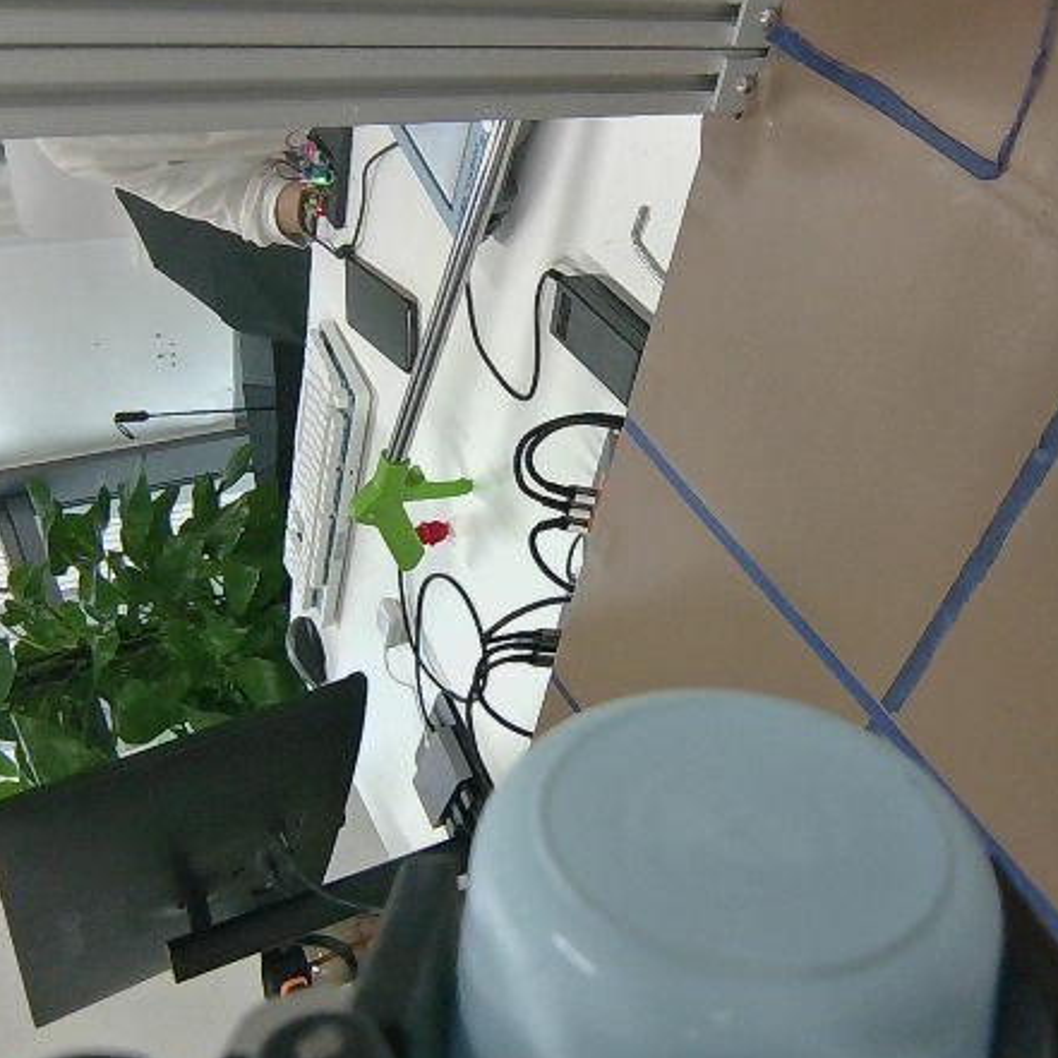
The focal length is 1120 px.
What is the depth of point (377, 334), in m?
1.138
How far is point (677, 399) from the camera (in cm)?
62.2
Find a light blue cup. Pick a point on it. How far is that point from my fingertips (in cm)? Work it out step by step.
Where the fingertips would meet: at (696, 907), depth ≈ 16.0 cm
Light blue cup: at (730, 891), depth ≈ 11.0 cm
Ahead = object depth − fingertip depth = 11.0 − 16.0 = -5.0 cm
Right of the fingertips ≈ 0.0 cm
Down from the fingertips ≈ -2.0 cm
Total distance = √(ahead² + right² + down²) = √((-5.0)² + 0.0² + (-2.0)²) = 5.4 cm
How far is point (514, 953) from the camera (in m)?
0.108
